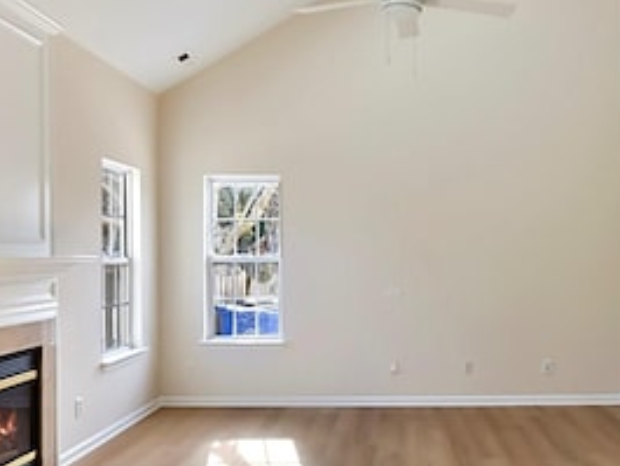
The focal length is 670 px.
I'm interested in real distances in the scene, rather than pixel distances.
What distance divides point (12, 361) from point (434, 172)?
374cm

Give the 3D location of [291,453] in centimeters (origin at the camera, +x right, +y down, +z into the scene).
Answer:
(-11, 156, 470)

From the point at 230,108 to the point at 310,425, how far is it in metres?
2.94

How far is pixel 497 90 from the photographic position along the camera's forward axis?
606cm

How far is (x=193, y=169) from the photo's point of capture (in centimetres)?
636

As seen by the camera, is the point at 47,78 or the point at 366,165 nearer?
the point at 47,78

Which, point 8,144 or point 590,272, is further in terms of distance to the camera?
point 590,272

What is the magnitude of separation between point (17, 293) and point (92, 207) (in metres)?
1.16

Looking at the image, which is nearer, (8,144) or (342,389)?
(8,144)

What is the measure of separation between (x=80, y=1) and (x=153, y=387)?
3.35 metres

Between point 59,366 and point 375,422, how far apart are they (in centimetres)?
245

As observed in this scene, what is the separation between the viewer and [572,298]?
586cm

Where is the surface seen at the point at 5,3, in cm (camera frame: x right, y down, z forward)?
(-163, -125, 394)

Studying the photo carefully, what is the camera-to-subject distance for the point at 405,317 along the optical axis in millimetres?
6075

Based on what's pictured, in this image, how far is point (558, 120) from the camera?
5975 millimetres

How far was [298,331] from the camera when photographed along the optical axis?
244 inches

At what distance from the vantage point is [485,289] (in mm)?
5988

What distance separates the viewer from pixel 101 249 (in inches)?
209

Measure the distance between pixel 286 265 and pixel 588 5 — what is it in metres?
3.68

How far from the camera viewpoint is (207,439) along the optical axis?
517 centimetres

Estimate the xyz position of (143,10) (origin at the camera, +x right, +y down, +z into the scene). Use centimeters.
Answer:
(-111, -152, 484)
